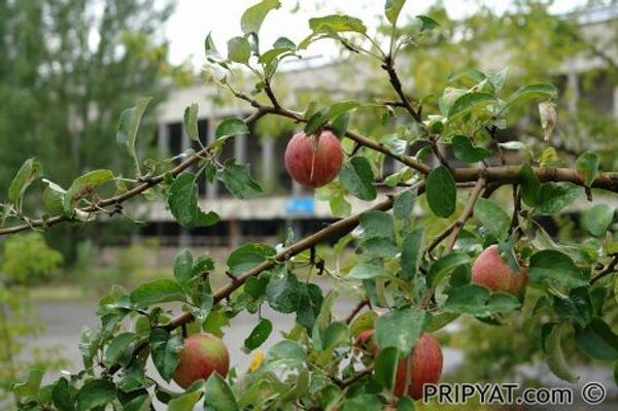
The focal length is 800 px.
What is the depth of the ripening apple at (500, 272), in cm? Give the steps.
Endpoints: (477, 256), (519, 291)
True size ≈ 5.5 cm
Apparent size = √((519 − 477)² + (291 − 256)²) = 55 px
Distance = focal length × true size / apparent size = 800 × 5.5 / 55 = 80.0 cm
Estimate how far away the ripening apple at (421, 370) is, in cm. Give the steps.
Endpoints: (439, 342), (394, 394)
True size ≈ 6.0 cm
Apparent size = √((439 − 394)² + (394 − 342)²) = 69 px
Distance = focal length × true size / apparent size = 800 × 6.0 / 69 = 69.6 cm
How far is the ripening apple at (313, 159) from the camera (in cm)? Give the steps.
Endpoints: (284, 158), (343, 158)
True size ≈ 6.4 cm
Apparent size = 343 − 284 = 59 px
Distance = focal length × true size / apparent size = 800 × 6.4 / 59 = 86.8 cm
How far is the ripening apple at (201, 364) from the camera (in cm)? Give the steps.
Endpoints: (175, 368), (229, 368)
True size ≈ 5.8 cm
Apparent size = 229 − 175 = 54 px
Distance = focal length × true size / apparent size = 800 × 5.8 / 54 = 85.9 cm
